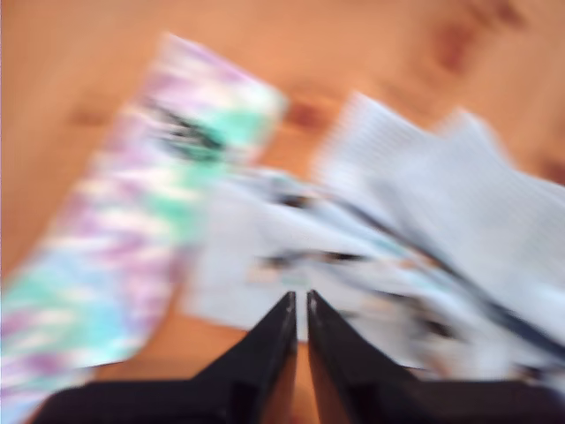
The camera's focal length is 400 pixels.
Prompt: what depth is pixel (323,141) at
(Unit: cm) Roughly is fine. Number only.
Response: 22

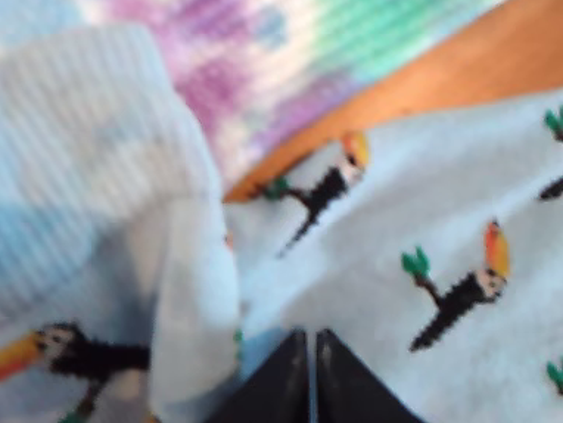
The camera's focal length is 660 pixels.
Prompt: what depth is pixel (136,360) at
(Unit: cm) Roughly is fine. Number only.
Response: 12

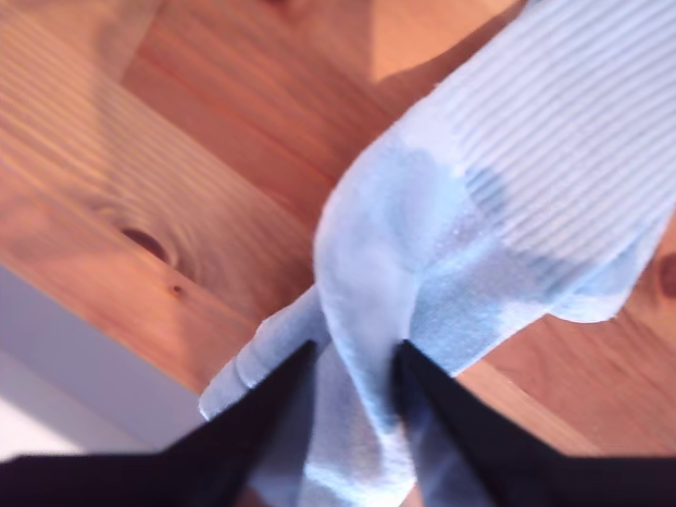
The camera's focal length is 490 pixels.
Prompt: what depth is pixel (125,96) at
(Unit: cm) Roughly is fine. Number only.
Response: 16

